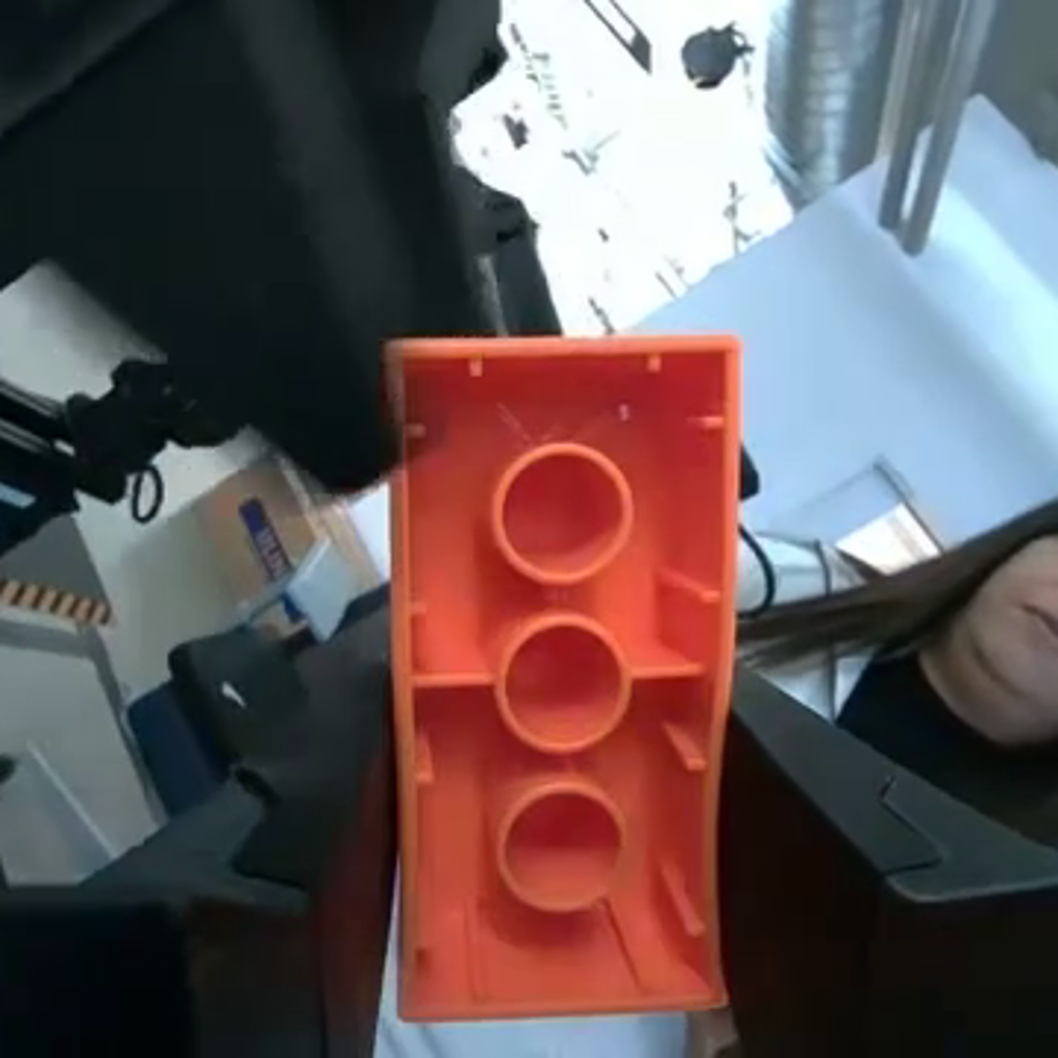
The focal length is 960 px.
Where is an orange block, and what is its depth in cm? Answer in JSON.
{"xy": [562, 486], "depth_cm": 9.3}
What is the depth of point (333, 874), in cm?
6.4
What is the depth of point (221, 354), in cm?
9.1
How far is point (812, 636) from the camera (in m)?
0.71
